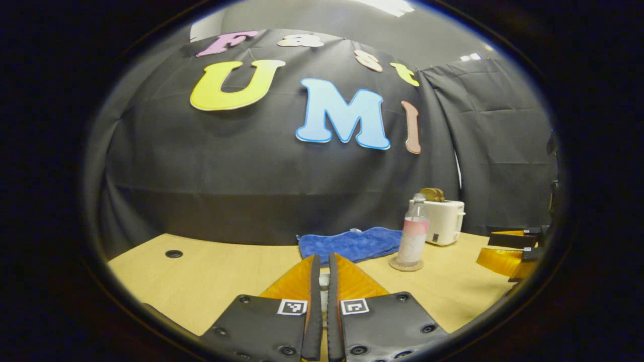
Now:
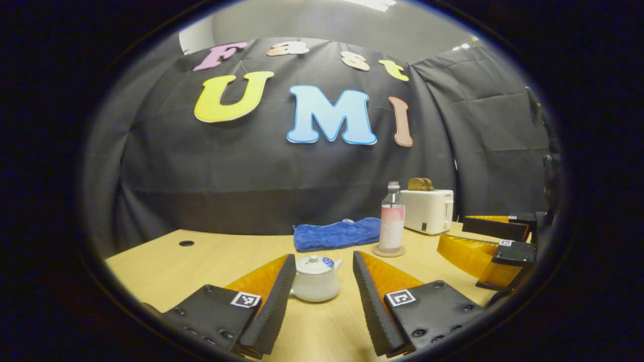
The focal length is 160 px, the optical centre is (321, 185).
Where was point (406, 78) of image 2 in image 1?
[417, 84]
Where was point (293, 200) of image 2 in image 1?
[299, 206]
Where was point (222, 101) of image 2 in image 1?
[224, 88]
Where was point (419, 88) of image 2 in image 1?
[428, 94]
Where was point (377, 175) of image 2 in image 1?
[387, 182]
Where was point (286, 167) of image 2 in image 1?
[292, 169]
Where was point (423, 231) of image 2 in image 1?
[434, 242]
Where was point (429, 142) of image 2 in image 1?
[436, 150]
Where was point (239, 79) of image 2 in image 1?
[246, 66]
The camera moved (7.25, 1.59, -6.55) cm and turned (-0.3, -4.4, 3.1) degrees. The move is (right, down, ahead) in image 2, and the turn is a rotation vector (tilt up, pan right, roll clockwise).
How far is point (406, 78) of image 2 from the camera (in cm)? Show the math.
In image 1: (417, 84)
Lens distortion: too large to triangulate
Depth by eye ≈ 73.4 cm
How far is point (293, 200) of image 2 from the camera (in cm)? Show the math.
In image 1: (299, 206)
Lens distortion: small
With the camera's turn undone = (299, 206) rotated by (0.3, 4.4, -3.1) degrees = (313, 206)
Shift in x = 313 - 293 = 20 px
Pixels from centre = 313 - 321 = -8 px
Depth = (focal length · move right - pixels from centre · move ahead) / shift = (160 · 7.25 - (-8) · (-6.55)) / 20 = (1160 - 52.4) / 20 = 1107.6 / 20 = 55.4 cm
